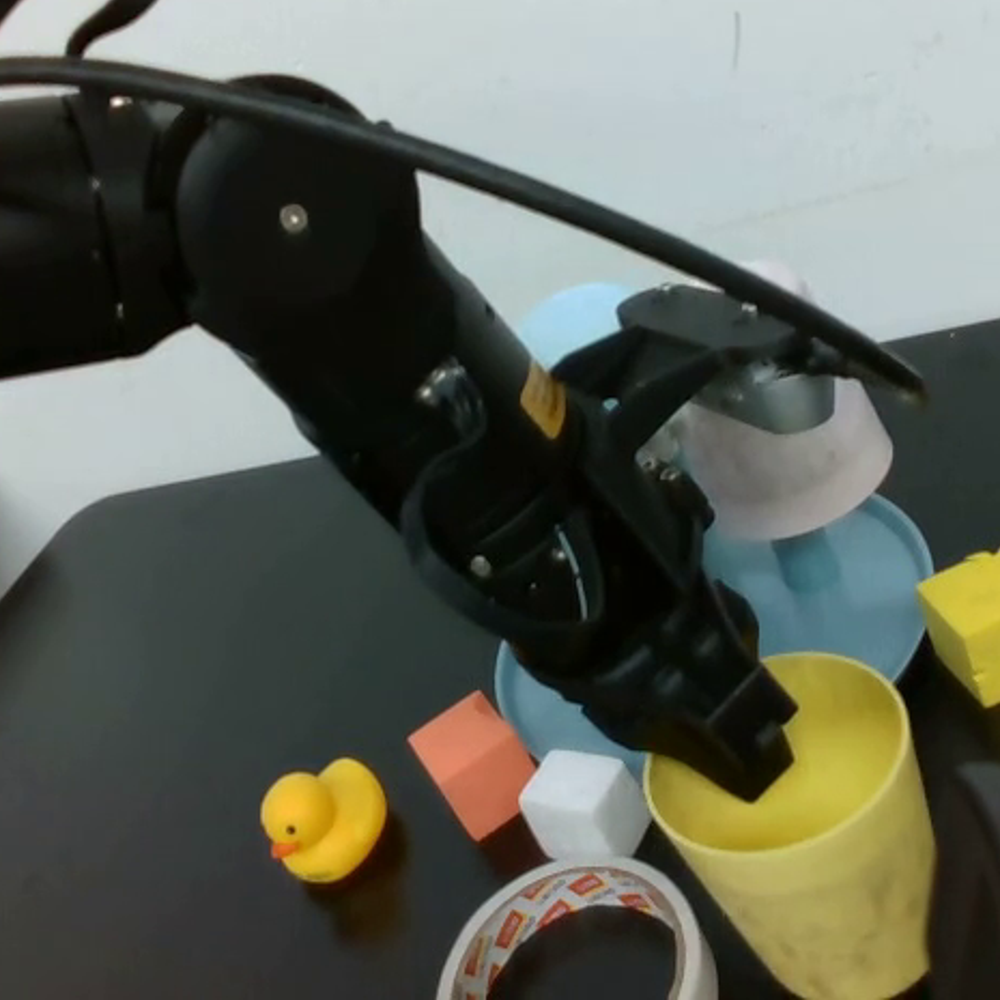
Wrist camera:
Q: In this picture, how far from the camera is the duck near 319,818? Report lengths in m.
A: Somewhere near 0.453 m.
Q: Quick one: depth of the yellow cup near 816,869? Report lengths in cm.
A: Estimated at 31.3 cm.
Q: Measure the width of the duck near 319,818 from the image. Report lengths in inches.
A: About 1.7 in.
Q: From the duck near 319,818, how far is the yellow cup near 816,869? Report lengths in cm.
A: Around 19.8 cm.
